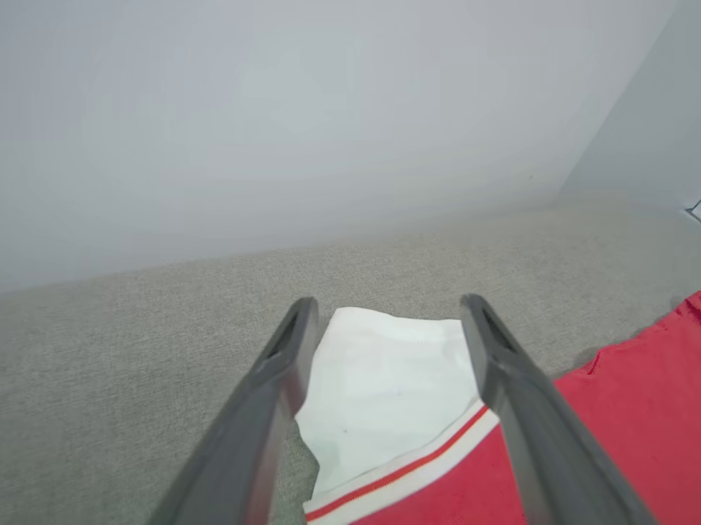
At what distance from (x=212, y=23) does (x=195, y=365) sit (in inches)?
10.38

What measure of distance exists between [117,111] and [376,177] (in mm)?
264

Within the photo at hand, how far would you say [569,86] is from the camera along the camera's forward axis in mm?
436

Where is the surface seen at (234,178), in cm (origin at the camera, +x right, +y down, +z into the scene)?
(-12.2, -9.0, 39.6)

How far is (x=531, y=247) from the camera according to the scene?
0.404 meters

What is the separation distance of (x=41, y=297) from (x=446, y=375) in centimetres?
31.6

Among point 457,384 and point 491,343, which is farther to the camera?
point 457,384

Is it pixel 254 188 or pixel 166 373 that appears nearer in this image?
pixel 166 373

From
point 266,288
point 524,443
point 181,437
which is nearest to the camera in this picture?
point 524,443

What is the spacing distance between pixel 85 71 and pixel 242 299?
21.7cm

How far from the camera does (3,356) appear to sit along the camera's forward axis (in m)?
0.263

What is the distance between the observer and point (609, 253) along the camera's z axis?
0.409m

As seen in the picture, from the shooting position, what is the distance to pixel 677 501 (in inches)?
8.42

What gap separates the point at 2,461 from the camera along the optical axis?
21.5 cm

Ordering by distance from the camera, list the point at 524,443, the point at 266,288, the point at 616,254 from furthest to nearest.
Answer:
1. the point at 616,254
2. the point at 266,288
3. the point at 524,443

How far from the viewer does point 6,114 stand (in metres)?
0.300

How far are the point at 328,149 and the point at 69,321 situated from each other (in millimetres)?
275

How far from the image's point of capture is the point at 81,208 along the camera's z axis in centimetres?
37.0

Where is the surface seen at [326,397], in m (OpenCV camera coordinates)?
(-0.016, 0.091, 0.250)

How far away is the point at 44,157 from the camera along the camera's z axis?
1.081ft

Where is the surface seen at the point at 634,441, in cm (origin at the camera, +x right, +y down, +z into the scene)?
(20.5, 13.1, 24.0)

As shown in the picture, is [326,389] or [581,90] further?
[581,90]

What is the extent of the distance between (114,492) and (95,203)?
0.889 ft
